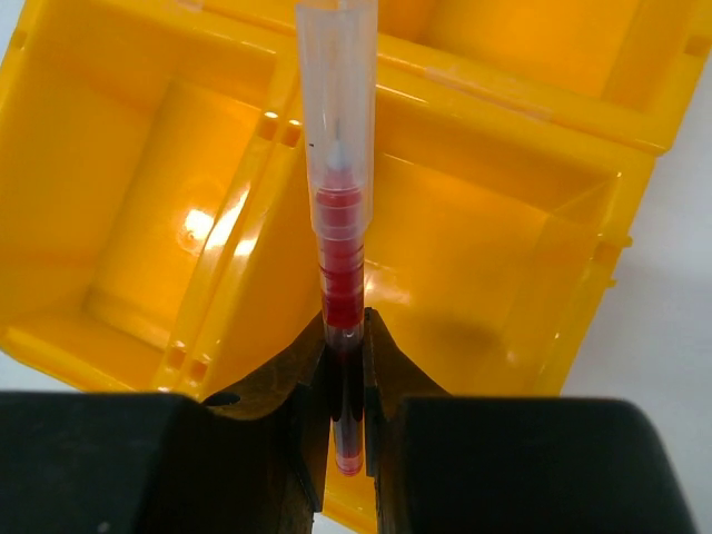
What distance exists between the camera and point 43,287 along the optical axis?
216 millimetres

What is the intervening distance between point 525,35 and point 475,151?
92mm

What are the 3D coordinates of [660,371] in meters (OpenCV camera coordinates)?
(0.138, 0.050, 0.202)

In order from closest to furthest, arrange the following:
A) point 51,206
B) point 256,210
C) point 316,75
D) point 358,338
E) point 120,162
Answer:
point 316,75
point 358,338
point 256,210
point 51,206
point 120,162

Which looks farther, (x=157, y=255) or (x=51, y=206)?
(x=157, y=255)

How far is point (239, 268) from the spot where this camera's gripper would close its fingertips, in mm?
42

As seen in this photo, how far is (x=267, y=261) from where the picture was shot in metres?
0.158

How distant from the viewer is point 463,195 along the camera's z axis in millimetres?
216

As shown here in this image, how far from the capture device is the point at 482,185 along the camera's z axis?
0.210 meters

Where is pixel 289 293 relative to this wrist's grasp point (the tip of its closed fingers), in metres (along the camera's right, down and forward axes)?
(-0.027, -0.006, 0.041)

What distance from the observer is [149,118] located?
0.777 feet

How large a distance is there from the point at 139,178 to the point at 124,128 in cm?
2.8

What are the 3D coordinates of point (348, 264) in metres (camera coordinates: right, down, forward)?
(-0.004, 0.000, 0.094)

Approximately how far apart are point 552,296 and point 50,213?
0.734 feet

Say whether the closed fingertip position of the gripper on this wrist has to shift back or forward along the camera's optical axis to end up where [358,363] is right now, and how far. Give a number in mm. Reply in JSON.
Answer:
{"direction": "back", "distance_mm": 34}

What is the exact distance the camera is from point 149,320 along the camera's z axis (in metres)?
0.237

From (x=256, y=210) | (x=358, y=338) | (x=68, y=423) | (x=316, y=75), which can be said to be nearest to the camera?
(x=68, y=423)

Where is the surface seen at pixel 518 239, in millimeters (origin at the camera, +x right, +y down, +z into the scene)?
(74, -12, 211)

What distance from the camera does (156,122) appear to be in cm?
24.1

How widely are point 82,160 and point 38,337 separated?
87 mm

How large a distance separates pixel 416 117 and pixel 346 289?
0.278ft

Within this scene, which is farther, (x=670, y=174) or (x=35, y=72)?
(x=670, y=174)

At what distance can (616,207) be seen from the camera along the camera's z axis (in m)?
0.137

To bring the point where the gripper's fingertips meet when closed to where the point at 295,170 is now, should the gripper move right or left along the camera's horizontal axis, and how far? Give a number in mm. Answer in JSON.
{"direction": "left", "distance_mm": 19}

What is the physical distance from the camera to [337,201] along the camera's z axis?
8.3 centimetres

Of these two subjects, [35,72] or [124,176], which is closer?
[35,72]

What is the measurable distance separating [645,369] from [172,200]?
255mm
